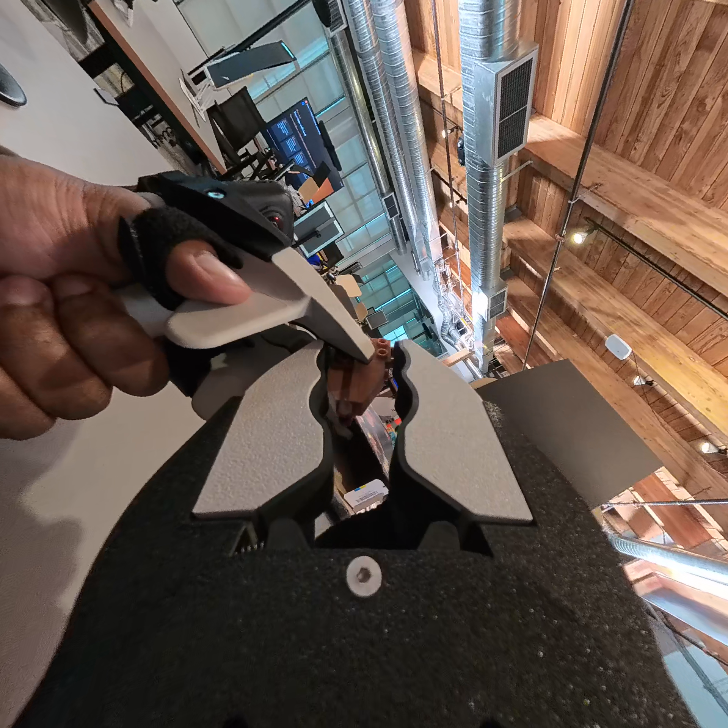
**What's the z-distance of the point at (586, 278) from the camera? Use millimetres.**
About 3499 mm from the camera.

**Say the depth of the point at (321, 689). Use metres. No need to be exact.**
That's 0.04 m.

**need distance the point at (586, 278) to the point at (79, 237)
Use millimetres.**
~4404 mm

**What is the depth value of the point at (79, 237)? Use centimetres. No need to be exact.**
About 11 cm from the camera.

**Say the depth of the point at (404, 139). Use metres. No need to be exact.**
About 4.69 m from the camera.

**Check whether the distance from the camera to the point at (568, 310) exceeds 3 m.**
Yes.

